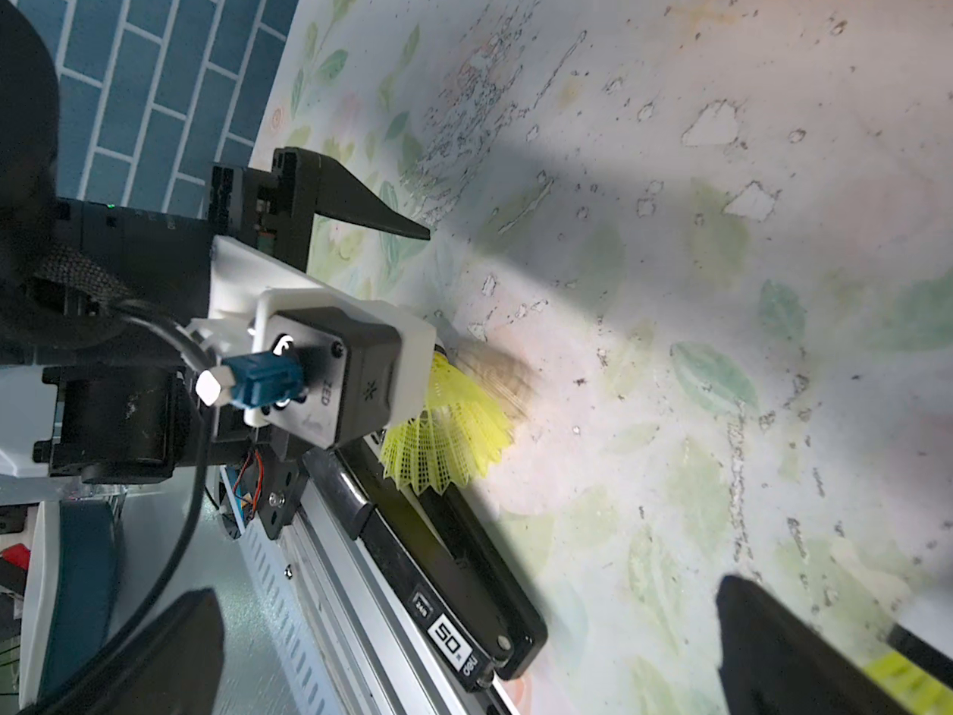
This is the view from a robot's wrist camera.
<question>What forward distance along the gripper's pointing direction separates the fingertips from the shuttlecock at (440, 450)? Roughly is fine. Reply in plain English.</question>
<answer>15cm ahead.</answer>
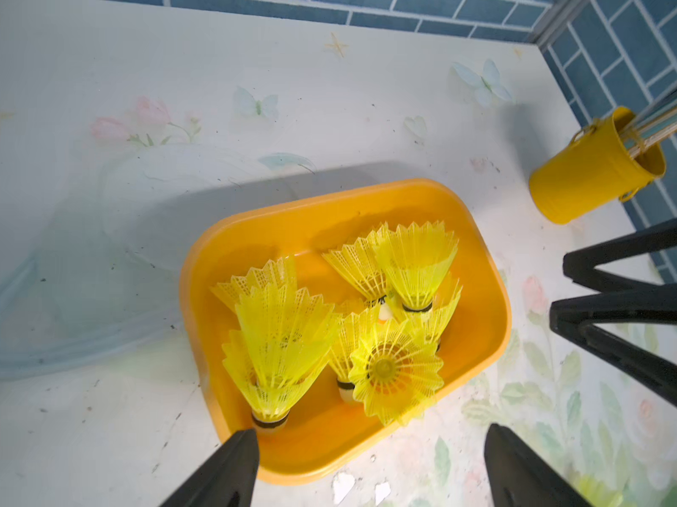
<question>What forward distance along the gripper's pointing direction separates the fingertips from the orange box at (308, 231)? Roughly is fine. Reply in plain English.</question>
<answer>17cm ahead.</answer>
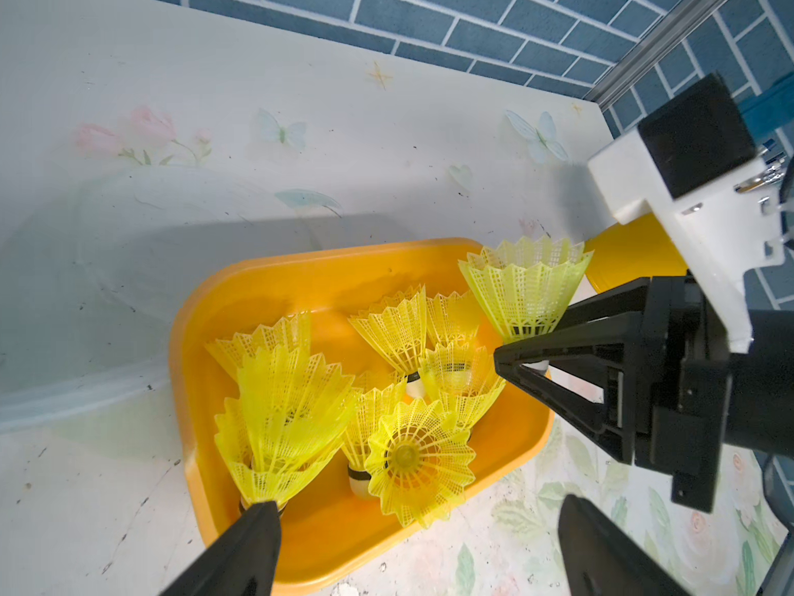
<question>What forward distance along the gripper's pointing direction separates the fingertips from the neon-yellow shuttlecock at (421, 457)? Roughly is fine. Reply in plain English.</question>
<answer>11cm ahead.</answer>
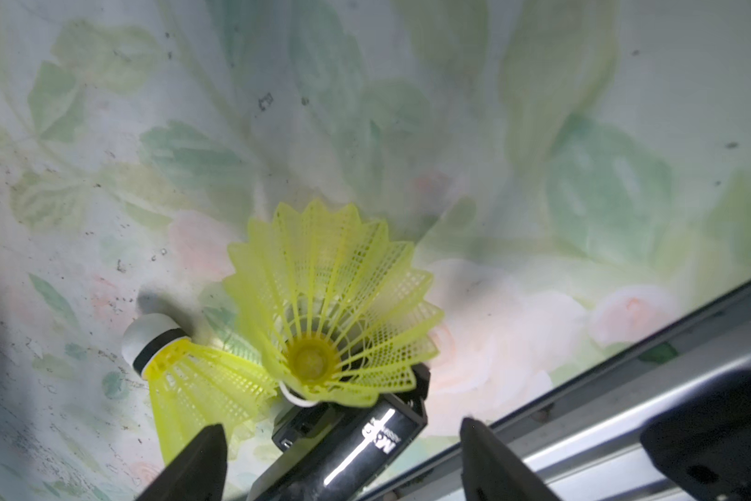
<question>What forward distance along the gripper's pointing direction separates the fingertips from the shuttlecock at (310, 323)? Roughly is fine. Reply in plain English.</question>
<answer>4cm ahead.</answer>
